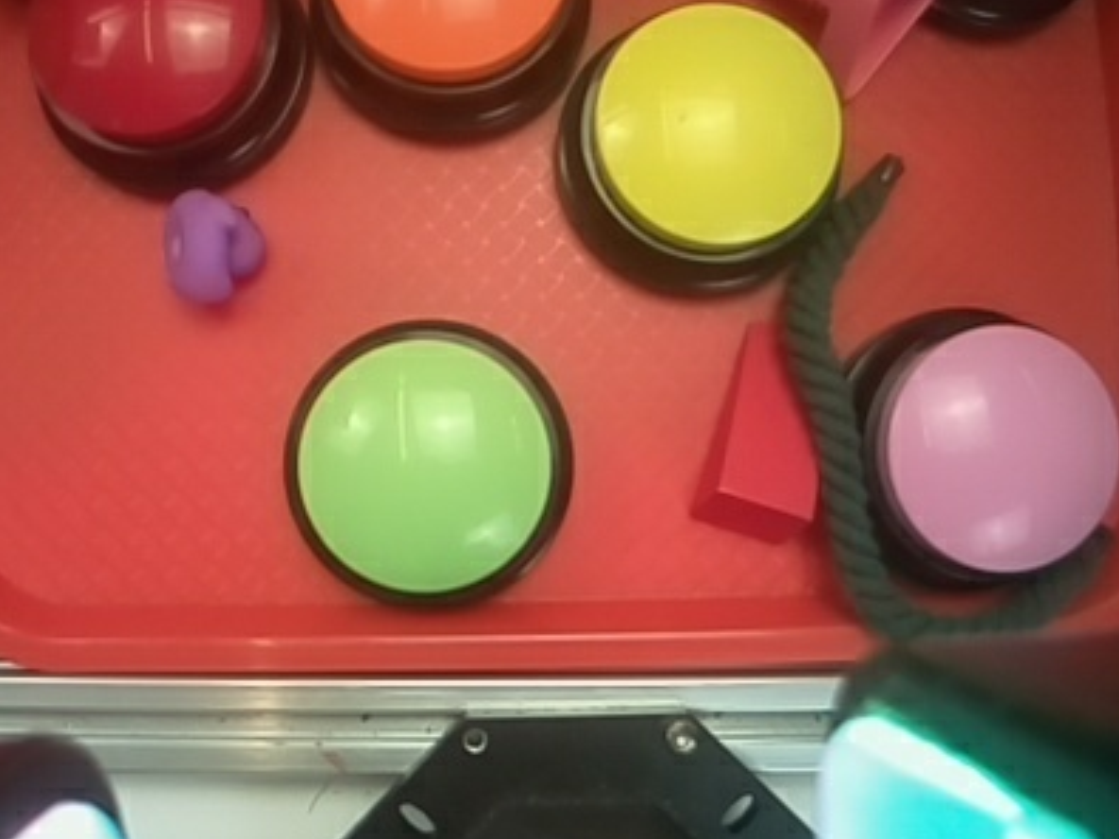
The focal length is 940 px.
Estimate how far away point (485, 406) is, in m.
0.260
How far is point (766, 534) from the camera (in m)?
0.291
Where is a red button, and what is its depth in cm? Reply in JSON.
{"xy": [162, 35], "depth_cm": 25.4}
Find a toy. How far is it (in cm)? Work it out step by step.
Location: (216, 248)
Endpoints: (169, 211), (241, 283)
Size in the image = √((241 - 169)² + (283 - 211)²) = 102 px
True size ≈ 2.9 cm
Depth = focal length × true size / size in the image = 940 × 2.9 / 102 = 26.7 cm
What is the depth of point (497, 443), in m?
0.259
